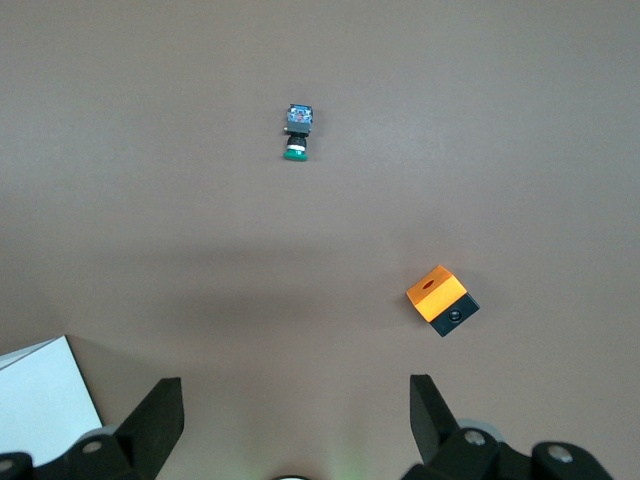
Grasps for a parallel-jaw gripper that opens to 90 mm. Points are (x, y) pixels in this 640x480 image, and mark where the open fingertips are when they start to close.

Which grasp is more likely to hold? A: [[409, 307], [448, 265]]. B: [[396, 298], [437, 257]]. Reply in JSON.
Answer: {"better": "A", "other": "misses"}

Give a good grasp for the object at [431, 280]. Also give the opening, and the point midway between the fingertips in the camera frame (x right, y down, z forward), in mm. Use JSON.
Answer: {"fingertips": [[419, 319], [466, 282]], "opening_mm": 90, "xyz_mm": [183, 91, 588]}

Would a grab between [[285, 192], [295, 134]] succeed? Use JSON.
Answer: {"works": false, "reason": "finger_hits_object"}

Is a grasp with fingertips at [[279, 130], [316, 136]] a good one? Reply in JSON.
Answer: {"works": true}

